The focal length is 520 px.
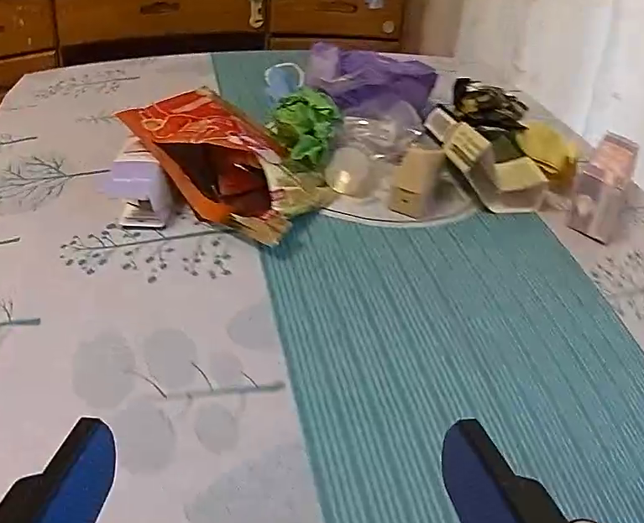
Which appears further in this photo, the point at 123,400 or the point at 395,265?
the point at 395,265

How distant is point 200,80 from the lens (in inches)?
21.49

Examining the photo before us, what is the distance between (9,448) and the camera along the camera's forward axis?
191mm

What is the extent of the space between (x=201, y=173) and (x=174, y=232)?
0.152 ft

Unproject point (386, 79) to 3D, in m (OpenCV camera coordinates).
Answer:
(0.058, -0.158, 0.428)

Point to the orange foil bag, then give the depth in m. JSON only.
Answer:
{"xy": [204, 154], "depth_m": 0.339}

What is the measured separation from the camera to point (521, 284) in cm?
32.3

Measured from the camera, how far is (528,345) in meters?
0.281

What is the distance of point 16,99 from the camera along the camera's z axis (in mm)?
497

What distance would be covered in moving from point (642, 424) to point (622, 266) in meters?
0.153

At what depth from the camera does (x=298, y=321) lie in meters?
0.277

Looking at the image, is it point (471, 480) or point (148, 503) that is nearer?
point (471, 480)

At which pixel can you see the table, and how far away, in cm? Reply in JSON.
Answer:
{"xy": [443, 330], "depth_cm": 28.3}

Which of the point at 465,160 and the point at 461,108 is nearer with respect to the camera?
the point at 465,160

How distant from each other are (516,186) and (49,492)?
0.381 m

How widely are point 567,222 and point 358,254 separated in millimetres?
191

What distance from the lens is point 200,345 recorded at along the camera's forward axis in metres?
0.256

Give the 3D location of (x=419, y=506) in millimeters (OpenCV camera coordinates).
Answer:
(43, 103, 199)

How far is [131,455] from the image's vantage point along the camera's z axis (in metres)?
0.201
